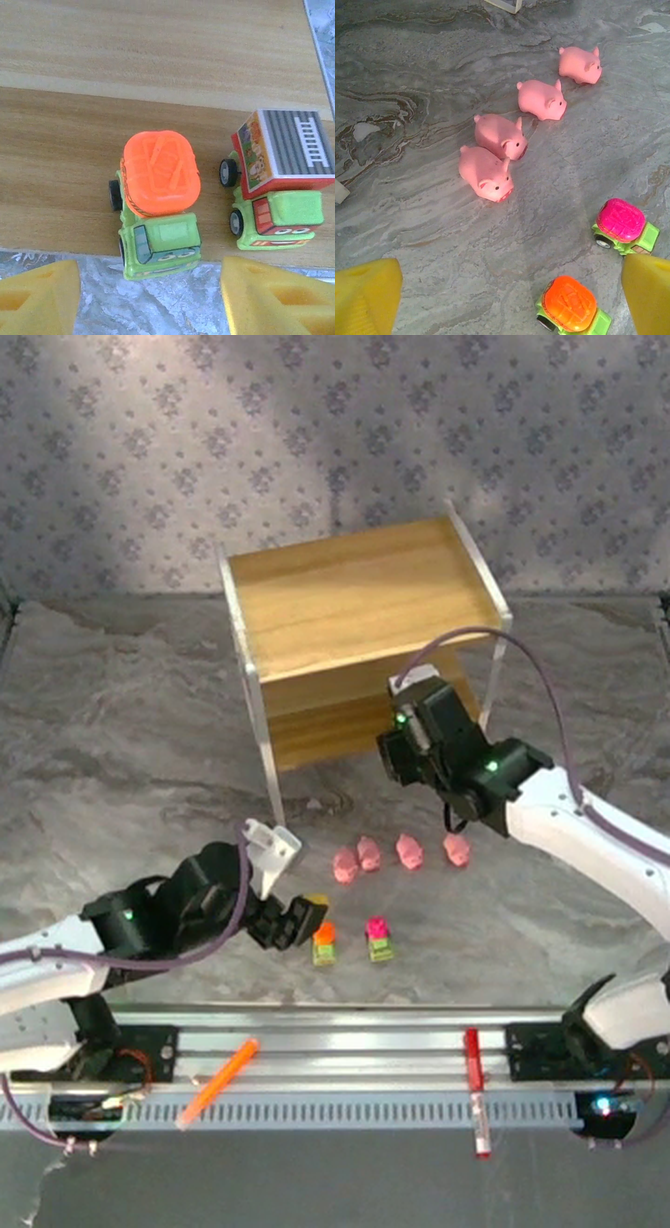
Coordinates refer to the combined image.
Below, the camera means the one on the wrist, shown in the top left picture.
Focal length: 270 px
1. For the next grasp on the red-and-grey box located at x=282, y=181, shift left or shift right?
A) right B) left
A)
2. How far off is the orange dome located at x=159, y=202 from the fingertips in each gripper direction?
A) right by 0.1 in, up by 1.0 in, forward by 0.2 in B) right by 0.1 in, down by 1.0 in, forward by 0.2 in
A)
3. how far is the red-and-grey box located at x=282, y=181 in front of gripper along the direction its pointing
Measure in inches.
0.5 in
4. Is the red-and-grey box located at x=282, y=181 higher or lower than the gripper's aim point in the wrist camera, and by what distance?
A) down by 1.1 in B) up by 1.1 in
B)
